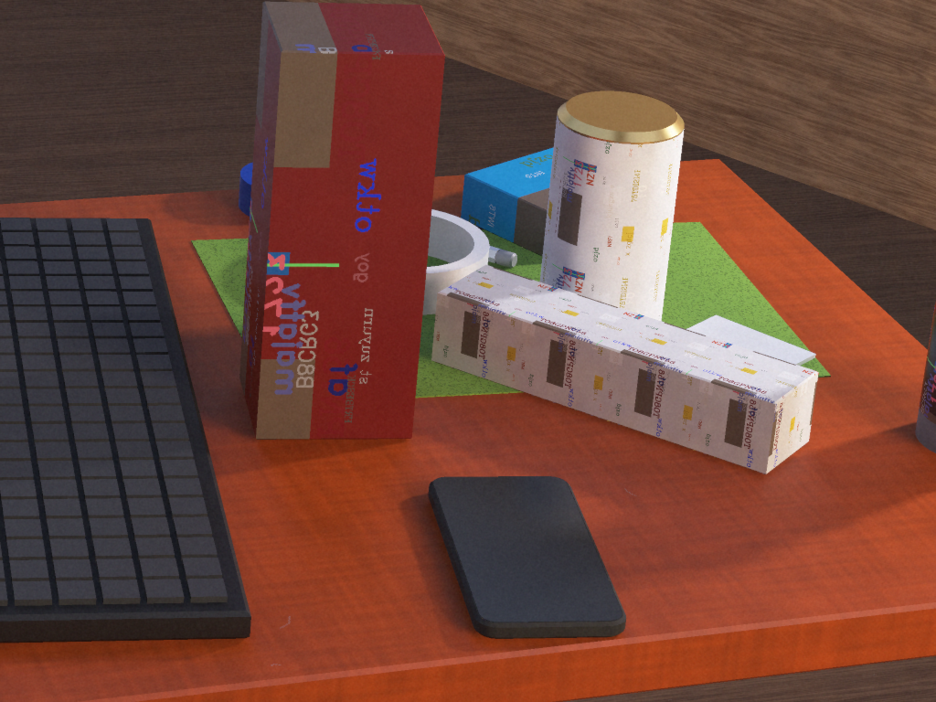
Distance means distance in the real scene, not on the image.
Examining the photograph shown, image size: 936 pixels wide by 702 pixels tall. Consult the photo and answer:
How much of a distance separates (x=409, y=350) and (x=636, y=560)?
0.161 metres

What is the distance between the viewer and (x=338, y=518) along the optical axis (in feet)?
5.266

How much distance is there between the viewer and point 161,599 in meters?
1.490

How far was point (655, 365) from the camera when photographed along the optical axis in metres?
1.695

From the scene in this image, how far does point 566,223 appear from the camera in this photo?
177.6cm

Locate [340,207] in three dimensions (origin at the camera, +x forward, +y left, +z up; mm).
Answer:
(1624, 60, 68)

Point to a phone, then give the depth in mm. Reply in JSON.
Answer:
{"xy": [525, 558], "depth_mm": 1568}

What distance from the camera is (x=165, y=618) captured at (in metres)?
1.483

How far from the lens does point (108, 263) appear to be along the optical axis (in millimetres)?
1805

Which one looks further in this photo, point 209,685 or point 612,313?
point 612,313

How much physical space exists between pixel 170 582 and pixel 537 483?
0.215 m

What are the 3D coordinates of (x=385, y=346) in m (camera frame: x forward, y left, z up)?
(1.660, 0.040, 0.002)

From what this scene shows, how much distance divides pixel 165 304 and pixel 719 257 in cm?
33.5

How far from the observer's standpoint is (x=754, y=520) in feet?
5.377

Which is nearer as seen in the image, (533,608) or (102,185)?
(533,608)

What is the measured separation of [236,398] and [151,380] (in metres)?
0.050

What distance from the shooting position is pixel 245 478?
1634mm

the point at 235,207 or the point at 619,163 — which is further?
the point at 235,207
